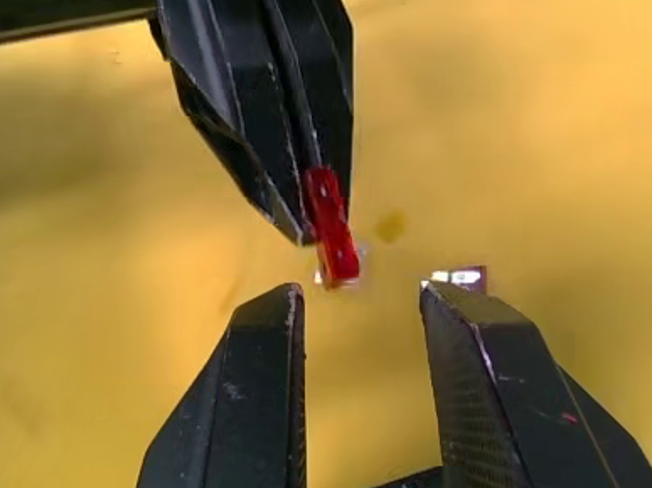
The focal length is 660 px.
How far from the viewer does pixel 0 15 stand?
5.75 inches

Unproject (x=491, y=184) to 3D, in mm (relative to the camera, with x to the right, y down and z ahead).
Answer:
(60, -22, 249)

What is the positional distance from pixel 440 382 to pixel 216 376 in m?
0.034

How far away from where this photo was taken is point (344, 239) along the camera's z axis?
0.110 meters

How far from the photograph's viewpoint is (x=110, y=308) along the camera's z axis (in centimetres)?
24.6

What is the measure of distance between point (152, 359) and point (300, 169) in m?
0.141

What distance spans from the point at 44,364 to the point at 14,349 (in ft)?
0.051

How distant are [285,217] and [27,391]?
0.168m

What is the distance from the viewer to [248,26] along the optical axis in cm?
12.2

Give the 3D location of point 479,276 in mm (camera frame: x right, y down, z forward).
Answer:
(52, 11, 229)

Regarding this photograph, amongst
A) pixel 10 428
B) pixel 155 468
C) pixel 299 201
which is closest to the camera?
pixel 155 468

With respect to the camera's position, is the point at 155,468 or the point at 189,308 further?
the point at 189,308

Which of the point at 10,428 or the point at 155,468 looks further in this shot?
the point at 10,428

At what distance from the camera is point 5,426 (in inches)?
9.03

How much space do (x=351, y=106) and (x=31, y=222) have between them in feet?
0.650

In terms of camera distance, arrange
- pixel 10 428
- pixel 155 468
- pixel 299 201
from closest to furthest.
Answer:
pixel 155 468 < pixel 299 201 < pixel 10 428

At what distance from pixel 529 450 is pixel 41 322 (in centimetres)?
22.4

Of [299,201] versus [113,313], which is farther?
[113,313]

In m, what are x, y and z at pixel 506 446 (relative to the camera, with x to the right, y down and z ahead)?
(0.017, 0.020, 0.065)

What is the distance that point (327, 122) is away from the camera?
0.118 metres

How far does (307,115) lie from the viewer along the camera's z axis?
117 millimetres

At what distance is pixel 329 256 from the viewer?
0.362ft

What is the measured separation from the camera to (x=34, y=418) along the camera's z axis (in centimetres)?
23.0
